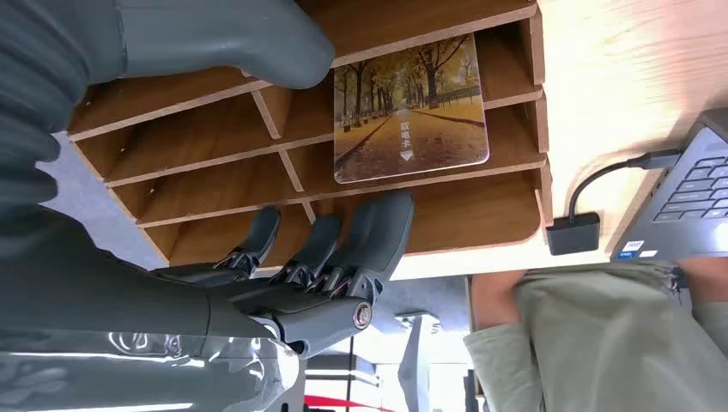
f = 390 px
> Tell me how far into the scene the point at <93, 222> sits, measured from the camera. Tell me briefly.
Approximately 195cm.
